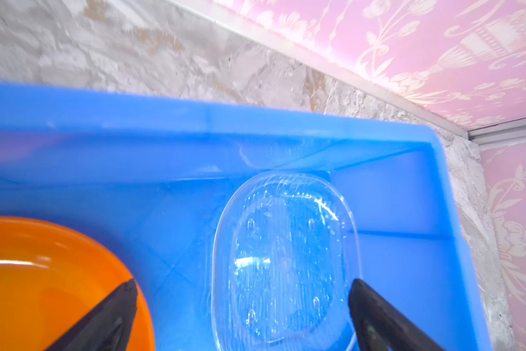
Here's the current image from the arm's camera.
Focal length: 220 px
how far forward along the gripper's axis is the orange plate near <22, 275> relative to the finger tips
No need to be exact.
12 millimetres
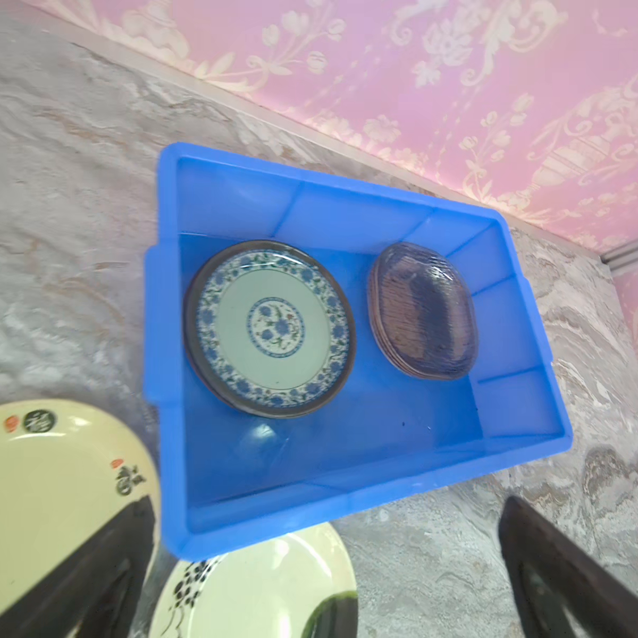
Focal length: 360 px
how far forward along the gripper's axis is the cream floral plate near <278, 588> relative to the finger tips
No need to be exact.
98 millimetres
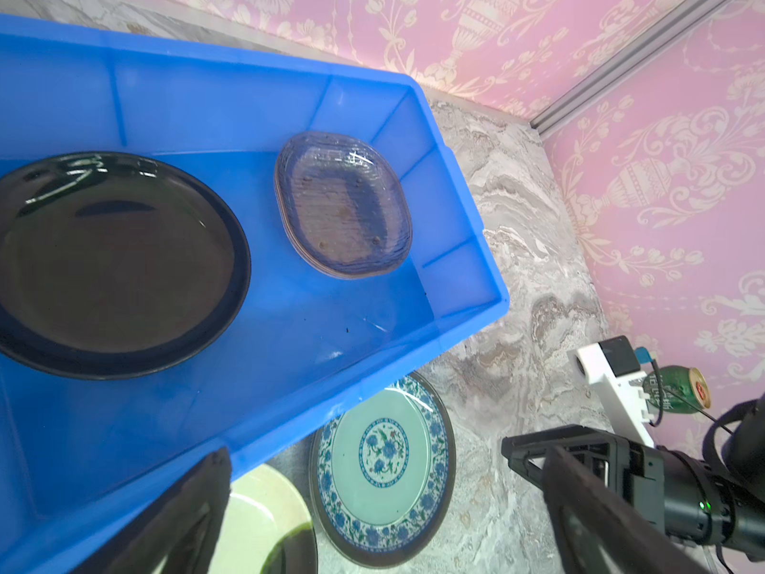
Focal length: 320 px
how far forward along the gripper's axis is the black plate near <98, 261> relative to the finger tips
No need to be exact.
135 millimetres
